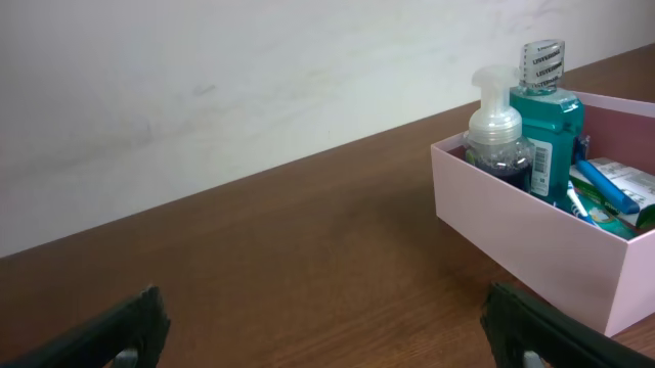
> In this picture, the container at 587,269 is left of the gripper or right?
right
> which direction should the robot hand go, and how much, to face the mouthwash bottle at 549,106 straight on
right: 18.5 cm, up: 0.9 cm
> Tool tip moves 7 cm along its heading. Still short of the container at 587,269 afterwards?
yep
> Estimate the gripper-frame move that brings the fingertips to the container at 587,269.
right: 17.2 cm, down: 7.4 cm, forward: 10.1 cm
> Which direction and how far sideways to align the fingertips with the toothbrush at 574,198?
right: 24.2 cm
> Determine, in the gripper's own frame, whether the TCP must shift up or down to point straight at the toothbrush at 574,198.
down
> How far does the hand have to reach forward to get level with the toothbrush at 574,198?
21.4 cm
